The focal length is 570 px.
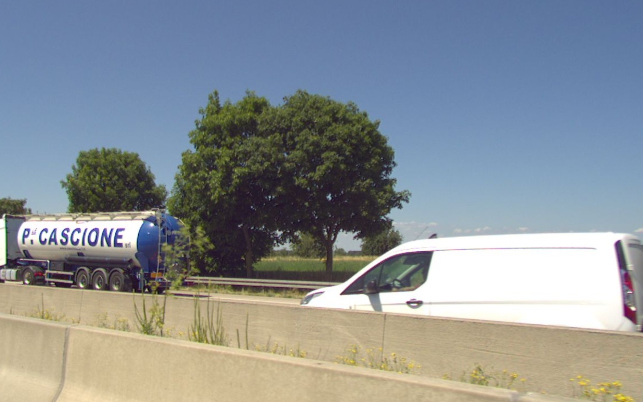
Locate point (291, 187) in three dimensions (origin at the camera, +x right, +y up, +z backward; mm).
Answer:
(-1581, 720, -29814)

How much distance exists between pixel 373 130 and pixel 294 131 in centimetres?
422

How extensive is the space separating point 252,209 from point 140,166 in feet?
37.9

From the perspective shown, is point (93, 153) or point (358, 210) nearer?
point (358, 210)

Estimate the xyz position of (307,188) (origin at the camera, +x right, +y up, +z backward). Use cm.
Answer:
(-76, 64, -2908)

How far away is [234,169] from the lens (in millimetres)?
31208

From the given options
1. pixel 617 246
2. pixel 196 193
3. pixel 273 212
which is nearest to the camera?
pixel 617 246

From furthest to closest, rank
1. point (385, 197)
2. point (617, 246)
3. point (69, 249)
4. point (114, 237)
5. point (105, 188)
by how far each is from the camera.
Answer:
point (105, 188)
point (385, 197)
point (69, 249)
point (114, 237)
point (617, 246)

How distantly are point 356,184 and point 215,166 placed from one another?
26.5 ft

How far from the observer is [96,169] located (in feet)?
128

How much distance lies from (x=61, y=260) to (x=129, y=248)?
5981 millimetres

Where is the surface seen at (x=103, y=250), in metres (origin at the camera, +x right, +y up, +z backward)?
(-9.80, -2.12, -24.48)

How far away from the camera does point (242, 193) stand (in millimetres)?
34428

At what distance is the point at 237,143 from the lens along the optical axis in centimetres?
3121

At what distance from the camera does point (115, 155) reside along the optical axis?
41.4 m

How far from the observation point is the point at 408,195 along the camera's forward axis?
102 ft

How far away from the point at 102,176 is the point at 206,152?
11.1m

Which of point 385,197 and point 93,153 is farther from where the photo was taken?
point 93,153

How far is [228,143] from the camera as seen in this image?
31263 mm

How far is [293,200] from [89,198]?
1513cm

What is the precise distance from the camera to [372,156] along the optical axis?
3021 centimetres

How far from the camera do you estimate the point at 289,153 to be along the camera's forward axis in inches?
1193

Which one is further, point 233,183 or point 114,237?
point 233,183
